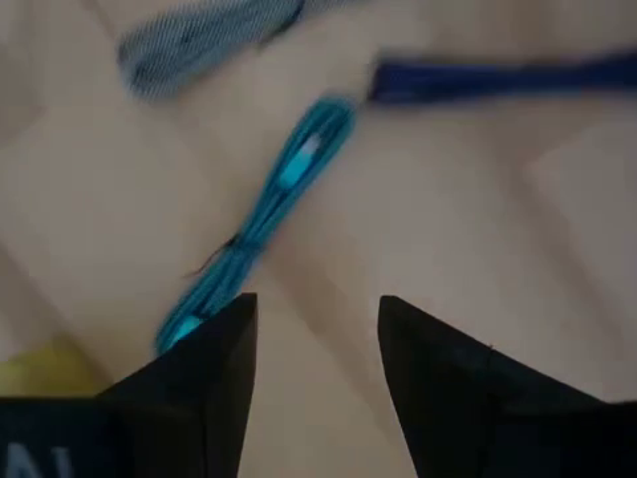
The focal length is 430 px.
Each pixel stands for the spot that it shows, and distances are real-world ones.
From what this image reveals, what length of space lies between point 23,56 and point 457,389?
24.7 cm

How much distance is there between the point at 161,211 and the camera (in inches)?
8.66

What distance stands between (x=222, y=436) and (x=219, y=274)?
156 mm

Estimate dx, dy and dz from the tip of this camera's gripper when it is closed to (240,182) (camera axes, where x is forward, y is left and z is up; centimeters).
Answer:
(11.2, 4.3, 4.9)

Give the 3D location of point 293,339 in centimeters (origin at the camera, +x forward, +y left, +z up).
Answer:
(23.4, 1.4, -5.5)

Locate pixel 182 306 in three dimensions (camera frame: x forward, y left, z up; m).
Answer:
(0.221, 0.072, -0.035)

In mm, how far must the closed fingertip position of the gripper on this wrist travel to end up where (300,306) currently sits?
124

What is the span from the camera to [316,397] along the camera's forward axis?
0.786 feet

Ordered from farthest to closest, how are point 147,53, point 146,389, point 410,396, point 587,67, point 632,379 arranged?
point 632,379 → point 587,67 → point 147,53 → point 410,396 → point 146,389

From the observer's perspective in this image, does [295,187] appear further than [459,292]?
No

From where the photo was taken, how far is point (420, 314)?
95mm

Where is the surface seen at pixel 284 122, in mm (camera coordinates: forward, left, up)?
(220, 18, 60)

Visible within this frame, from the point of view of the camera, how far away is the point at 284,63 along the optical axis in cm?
21.7

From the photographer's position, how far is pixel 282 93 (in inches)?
8.61

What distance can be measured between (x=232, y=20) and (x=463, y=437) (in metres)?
0.20

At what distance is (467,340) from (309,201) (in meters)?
0.15

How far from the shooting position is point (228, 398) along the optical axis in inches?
2.80

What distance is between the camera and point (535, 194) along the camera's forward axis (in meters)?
0.24

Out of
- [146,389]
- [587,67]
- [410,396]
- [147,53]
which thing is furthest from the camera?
[587,67]

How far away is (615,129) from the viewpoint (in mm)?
236

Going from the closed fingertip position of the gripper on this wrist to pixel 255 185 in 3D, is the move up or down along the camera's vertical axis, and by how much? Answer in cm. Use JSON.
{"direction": "up", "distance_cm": 4.8}

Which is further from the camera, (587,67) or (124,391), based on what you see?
(587,67)

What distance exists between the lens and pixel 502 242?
0.24m

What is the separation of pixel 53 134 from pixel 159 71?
66mm

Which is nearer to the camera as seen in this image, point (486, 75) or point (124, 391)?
point (124, 391)

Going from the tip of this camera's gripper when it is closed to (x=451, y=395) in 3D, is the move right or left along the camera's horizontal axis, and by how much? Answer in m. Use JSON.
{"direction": "right", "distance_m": 0.020}

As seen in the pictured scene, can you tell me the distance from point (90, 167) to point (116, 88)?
43 mm
